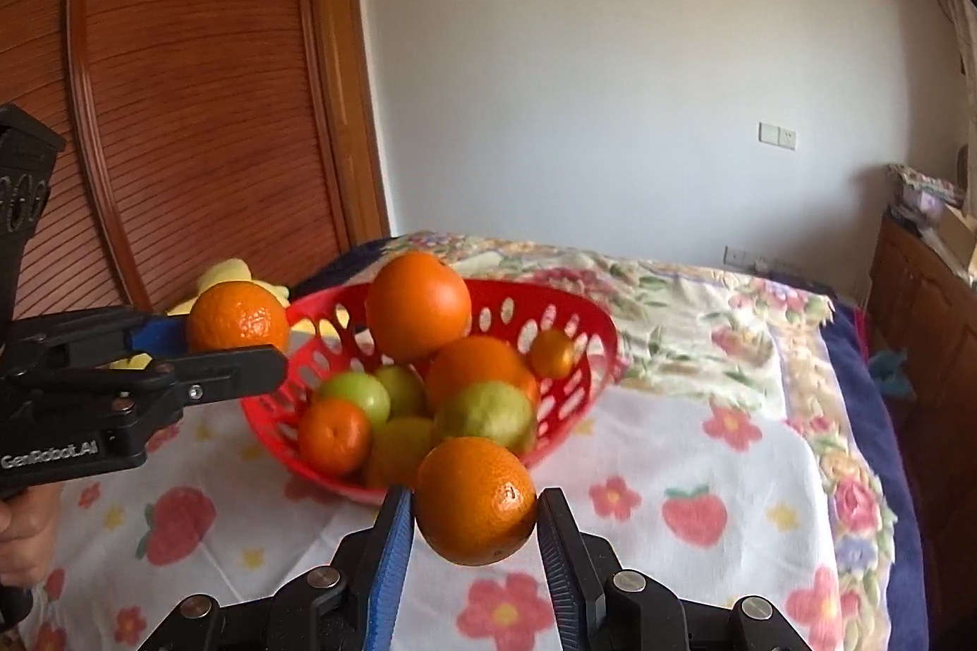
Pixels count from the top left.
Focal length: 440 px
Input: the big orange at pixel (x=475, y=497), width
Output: ~33 millimetres
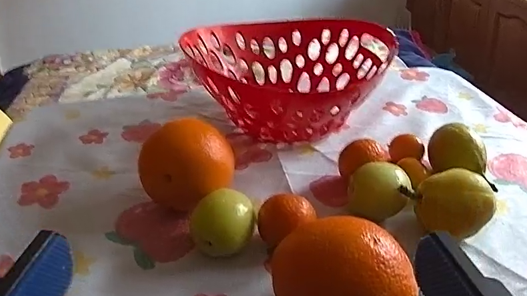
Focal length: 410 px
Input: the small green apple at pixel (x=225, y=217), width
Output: ~48 millimetres
